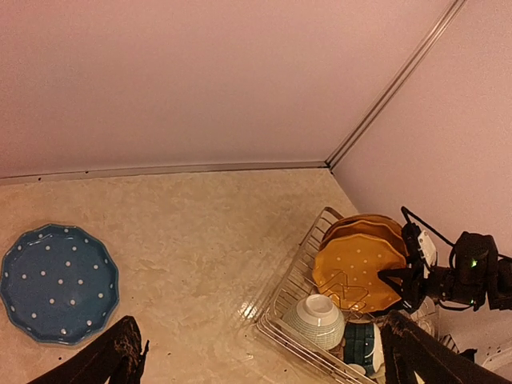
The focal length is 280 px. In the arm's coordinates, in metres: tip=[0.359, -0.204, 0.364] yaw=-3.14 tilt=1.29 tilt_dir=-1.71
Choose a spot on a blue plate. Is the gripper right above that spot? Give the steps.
Blue plate: at (59, 290)
Spot straight below the gripper: below the image
Gap right in the image: about -0.162 m
Gap up in the image: about 0.110 m
Image right, in the arm's axes = (cos(yaw), sin(yaw)) = (cos(-3.14), sin(-3.14)) = (-1.000, -0.002)
Image up, in the arm's axes = (-sin(yaw), cos(yaw)) = (0.002, -1.000)
Move = gap right * image right + gap up * image up = -0.162 * (-1.000, -0.002) + 0.110 * (0.002, -1.000) = (0.162, -0.110) m
New position = tip + move = (0.359, -0.204) + (0.162, -0.110) = (0.521, -0.314) m
Length of the move = sqrt(0.162^2 + (-0.110)^2) = 0.196 m
Lined up (within 0.02 m)? 0.196 >= 0.02, so no
